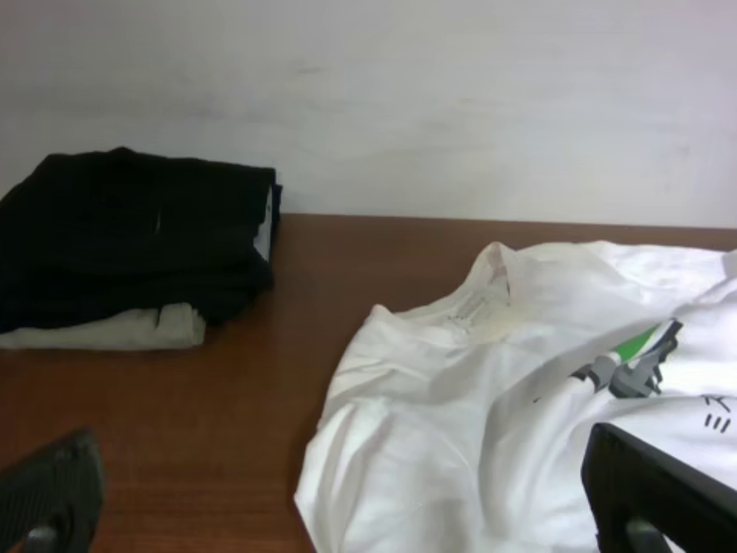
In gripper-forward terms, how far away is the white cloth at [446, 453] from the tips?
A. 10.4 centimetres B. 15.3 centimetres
B
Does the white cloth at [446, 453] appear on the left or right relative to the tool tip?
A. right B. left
A
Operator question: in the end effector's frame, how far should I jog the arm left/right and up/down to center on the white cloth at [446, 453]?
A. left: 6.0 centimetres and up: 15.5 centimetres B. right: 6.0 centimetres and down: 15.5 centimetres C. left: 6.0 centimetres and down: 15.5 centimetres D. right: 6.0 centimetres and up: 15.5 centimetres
B
